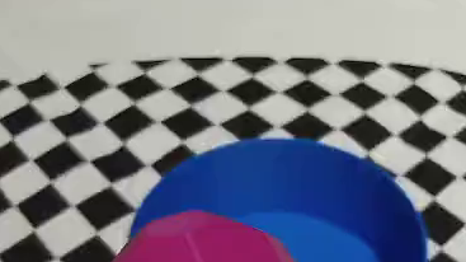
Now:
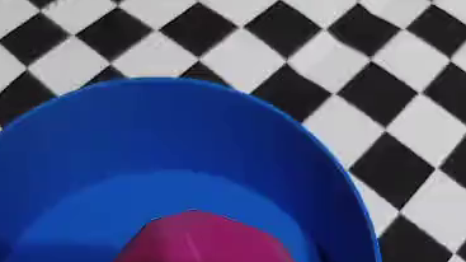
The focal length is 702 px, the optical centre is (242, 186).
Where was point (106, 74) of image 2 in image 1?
hidden
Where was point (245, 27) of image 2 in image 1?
[341, 130]
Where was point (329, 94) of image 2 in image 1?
[397, 175]
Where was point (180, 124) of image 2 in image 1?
[301, 175]
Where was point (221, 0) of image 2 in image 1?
[324, 111]
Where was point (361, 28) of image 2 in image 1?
[421, 135]
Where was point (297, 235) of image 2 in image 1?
[372, 258]
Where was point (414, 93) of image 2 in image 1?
[456, 178]
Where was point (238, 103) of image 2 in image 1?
[341, 158]
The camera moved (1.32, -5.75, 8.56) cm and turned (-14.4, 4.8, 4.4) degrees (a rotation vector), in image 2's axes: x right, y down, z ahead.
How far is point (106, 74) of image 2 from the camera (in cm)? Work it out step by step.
In image 1: hidden, so can't triangulate
Depth by eye ≈ 22.1 cm
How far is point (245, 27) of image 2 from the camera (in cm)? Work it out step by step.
In image 1: (341, 130)
Lens distortion: small
Without the rotation = (341, 130) rotated by (14.4, -4.8, -4.4) degrees = (273, -60)
Disparity in y = -60 − 27 = -87 px
Pixels from centre = -60 − 186 = -246 px
Depth = (focal length × move down − pixels from centre × move ahead) / disparity = (702 × (-5.75) − (-246) × 8.56) / (-87) = (-4036.5 − (-2105.76)) / (-87) = -1930.74 / (-87) = 22.2 cm
